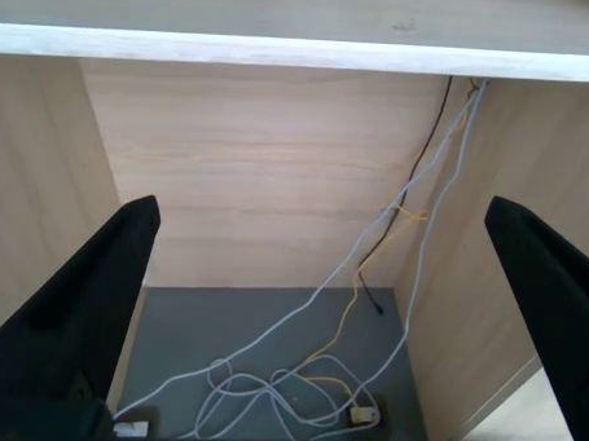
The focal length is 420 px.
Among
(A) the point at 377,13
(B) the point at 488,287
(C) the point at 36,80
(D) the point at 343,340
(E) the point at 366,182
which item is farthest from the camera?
(D) the point at 343,340

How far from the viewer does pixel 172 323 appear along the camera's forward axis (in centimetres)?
114.9

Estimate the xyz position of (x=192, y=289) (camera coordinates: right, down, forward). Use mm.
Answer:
(-285, 196, 1220)

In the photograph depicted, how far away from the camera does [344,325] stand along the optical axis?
3.862 feet

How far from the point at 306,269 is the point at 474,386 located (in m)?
0.516

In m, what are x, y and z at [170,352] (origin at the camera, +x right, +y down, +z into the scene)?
(-0.314, 0.338, 1.101)

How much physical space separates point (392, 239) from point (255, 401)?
52.6 cm

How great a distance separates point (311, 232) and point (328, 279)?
0.657 feet

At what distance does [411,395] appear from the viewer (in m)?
1.079

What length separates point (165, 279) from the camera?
1174 millimetres

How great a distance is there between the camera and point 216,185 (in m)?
0.960

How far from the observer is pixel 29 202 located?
0.581 meters

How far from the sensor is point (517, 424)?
2.672 feet

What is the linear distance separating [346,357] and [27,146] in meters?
0.860

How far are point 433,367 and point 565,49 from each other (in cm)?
87.2

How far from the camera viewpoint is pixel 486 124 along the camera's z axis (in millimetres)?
788

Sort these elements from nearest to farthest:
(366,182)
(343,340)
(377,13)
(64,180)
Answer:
(377,13) < (64,180) < (366,182) < (343,340)

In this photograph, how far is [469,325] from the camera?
2.769 ft

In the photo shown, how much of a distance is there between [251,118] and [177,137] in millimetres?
153

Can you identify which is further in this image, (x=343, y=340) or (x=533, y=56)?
(x=343, y=340)

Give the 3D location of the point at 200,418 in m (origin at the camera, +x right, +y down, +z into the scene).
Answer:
(-0.219, 0.464, 1.007)

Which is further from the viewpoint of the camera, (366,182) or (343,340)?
(343,340)

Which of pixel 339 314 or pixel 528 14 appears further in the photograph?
pixel 339 314
